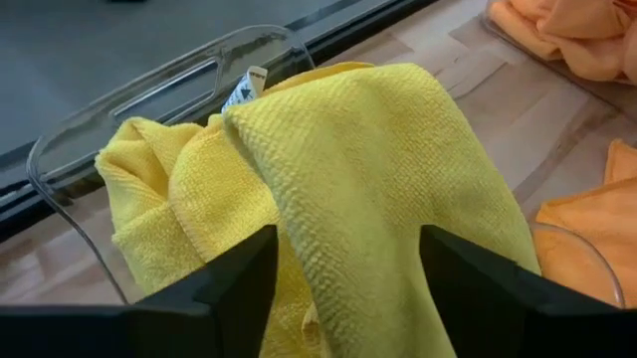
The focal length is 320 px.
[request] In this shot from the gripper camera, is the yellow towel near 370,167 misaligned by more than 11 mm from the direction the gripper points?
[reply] Yes
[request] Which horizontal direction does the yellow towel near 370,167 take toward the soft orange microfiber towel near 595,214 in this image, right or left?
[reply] Right
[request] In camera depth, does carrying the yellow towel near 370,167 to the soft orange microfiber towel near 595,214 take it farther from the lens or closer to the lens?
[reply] Farther
